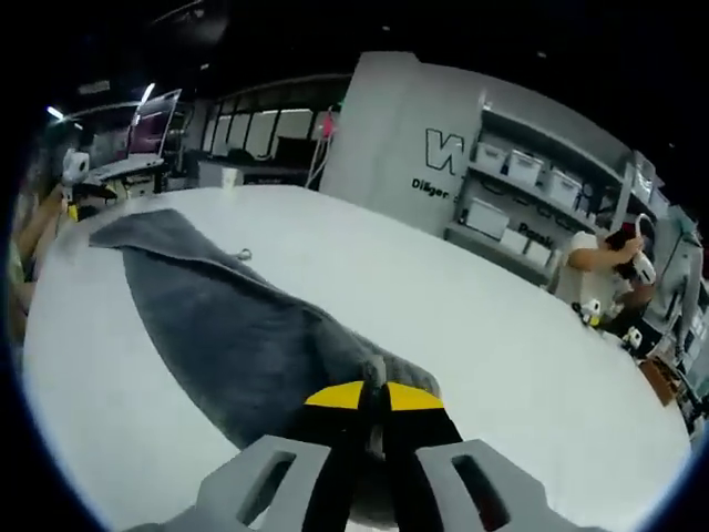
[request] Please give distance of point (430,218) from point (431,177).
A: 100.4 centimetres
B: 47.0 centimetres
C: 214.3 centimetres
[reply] B
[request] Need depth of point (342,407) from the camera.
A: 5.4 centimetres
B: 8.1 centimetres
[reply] B
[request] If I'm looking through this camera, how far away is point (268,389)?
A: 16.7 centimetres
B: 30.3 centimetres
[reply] A
